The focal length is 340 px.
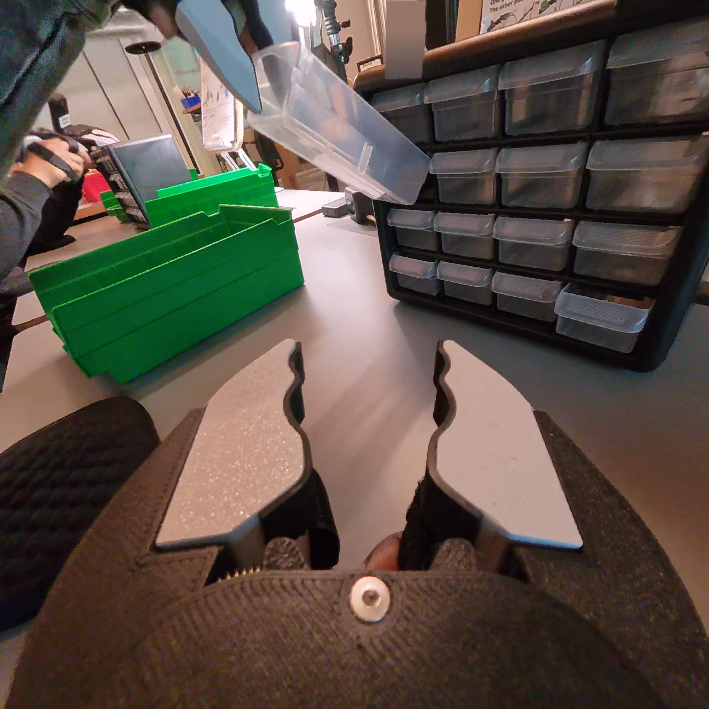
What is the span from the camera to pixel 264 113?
0.224 m

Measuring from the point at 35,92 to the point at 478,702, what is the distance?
1.320 feet

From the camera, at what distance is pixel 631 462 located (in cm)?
19.4

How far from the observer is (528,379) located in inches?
10.50

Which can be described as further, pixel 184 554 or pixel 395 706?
pixel 184 554

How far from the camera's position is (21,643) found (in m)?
0.192

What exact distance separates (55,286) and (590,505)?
617 millimetres

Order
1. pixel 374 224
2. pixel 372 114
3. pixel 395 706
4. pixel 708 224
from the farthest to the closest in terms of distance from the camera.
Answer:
pixel 374 224 → pixel 372 114 → pixel 708 224 → pixel 395 706

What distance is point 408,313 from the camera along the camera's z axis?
388 mm

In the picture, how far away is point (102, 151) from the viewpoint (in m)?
0.924

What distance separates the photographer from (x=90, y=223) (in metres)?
1.478

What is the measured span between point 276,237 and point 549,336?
0.342 m

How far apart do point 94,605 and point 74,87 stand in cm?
746.5

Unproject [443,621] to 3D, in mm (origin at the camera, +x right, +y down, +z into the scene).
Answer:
(13, 38, 46)

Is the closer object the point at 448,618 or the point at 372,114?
the point at 448,618

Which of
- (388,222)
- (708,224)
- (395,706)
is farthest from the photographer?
(388,222)

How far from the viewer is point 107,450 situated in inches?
11.06

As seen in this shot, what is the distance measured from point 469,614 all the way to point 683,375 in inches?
11.67

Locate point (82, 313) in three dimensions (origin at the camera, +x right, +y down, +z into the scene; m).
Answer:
(-0.252, -0.037, 0.333)

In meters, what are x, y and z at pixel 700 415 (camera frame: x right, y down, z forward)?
(0.227, 0.040, 0.208)

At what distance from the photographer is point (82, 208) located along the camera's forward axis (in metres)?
1.498

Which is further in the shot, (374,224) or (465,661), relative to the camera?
(374,224)
